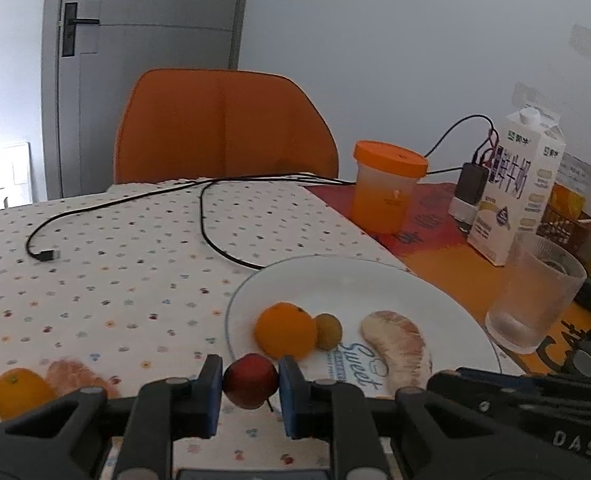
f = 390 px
Is distance camera to pixel [309, 392] smaller than 20 centimeters?
Options: Yes | No
Answer: Yes
How far away does pixel [178, 13] sit from the point where this was shot?
Options: 67.4 centimeters | 143.4 centimeters | 305.0 centimeters
Answer: 143.4 centimeters
Out of pixel [180, 180] and pixel [294, 455], which is closer in?
Options: pixel [294, 455] | pixel [180, 180]
Answer: pixel [294, 455]
Estimate the distance between the camera and pixel [518, 347].
Options: 153.8 centimeters | 71.8 centimeters | 33.5 centimeters
Answer: 33.5 centimeters
